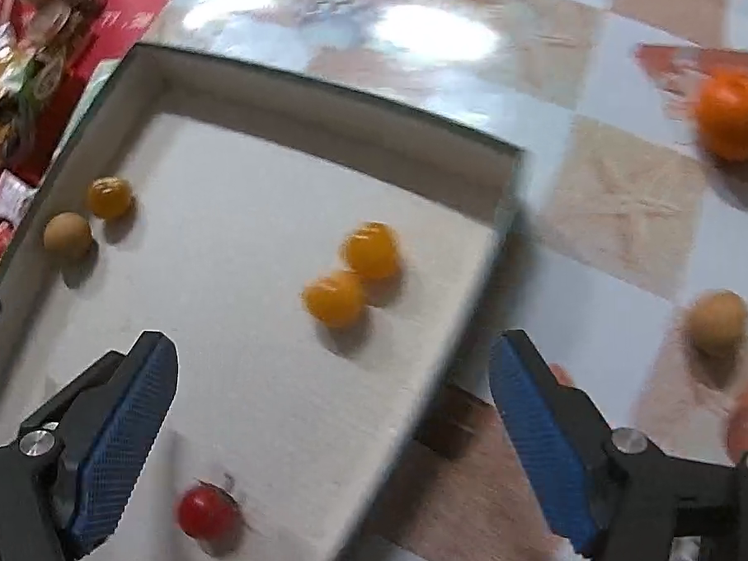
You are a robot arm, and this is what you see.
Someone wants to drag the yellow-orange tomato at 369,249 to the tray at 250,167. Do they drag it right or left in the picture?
left
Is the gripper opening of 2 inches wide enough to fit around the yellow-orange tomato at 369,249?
Yep
